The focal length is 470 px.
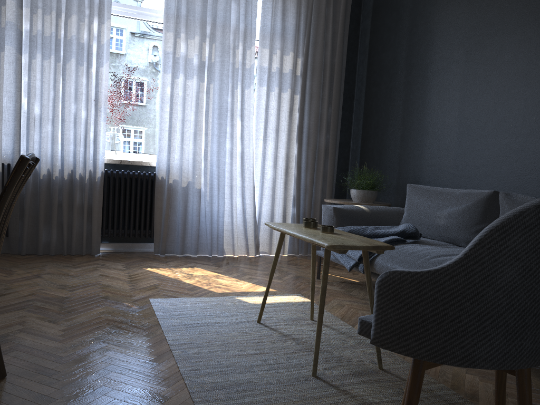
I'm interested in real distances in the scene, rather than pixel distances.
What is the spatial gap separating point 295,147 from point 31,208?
241cm

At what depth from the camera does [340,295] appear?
322 centimetres

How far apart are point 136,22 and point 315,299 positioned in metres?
3.07

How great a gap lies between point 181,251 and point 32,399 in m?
2.72

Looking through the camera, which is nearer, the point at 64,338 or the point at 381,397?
the point at 381,397

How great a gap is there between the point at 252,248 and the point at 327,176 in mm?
1069

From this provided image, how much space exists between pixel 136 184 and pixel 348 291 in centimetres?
216

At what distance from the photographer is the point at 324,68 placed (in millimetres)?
4650

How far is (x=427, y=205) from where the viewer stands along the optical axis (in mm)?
3304

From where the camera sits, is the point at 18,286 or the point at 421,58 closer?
the point at 18,286

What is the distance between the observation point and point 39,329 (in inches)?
86.8

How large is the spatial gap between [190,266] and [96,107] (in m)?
1.54

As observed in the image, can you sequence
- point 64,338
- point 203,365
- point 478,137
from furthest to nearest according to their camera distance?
1. point 478,137
2. point 64,338
3. point 203,365

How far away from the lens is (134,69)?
439cm

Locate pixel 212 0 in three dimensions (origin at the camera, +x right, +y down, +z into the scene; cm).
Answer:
(-52, -188, 420)

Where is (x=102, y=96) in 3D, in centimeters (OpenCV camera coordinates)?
(-141, -96, 393)

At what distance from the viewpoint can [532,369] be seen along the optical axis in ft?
6.96

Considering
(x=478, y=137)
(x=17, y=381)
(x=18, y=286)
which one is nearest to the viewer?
(x=17, y=381)

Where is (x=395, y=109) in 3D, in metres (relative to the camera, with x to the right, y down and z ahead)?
(1.16, -0.93, 4.34)

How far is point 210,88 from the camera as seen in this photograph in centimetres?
423

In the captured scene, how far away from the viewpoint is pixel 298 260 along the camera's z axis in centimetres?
443

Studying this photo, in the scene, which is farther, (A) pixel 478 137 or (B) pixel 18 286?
(A) pixel 478 137

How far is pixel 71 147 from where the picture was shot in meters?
3.91
